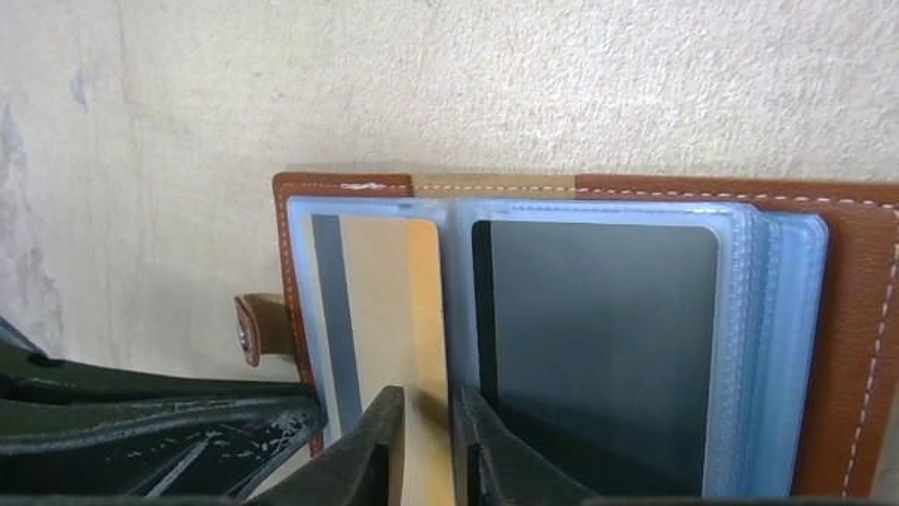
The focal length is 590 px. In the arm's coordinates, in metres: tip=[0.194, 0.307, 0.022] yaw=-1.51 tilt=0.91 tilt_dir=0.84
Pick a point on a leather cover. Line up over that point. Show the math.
Leather cover: pixel (855, 374)
Spot straight below the gripper: (433, 397)
Offset right in the image ≈ 0.086 m
Offset up in the image ≈ 0.026 m
Image right, in the arm's axes = (cos(yaw), sin(yaw)) = (cos(-1.51), sin(-1.51)) = (0.061, -0.998)
Image up, in the arm's axes = (-sin(yaw), cos(yaw)) = (0.998, 0.061)
Move = offset right × image right + offset up × image up = 0.086 × (0.061, -0.998) + 0.026 × (0.998, 0.061) = (0.031, -0.084) m
Goal = tip + move = (0.194, 0.307) + (0.031, -0.084) = (0.225, 0.223) m
Distance to move = √(0.031² + (-0.084)²) = 0.090 m
Lined up before the move (within 0.02 m)? 0.090 ≥ 0.02, so no
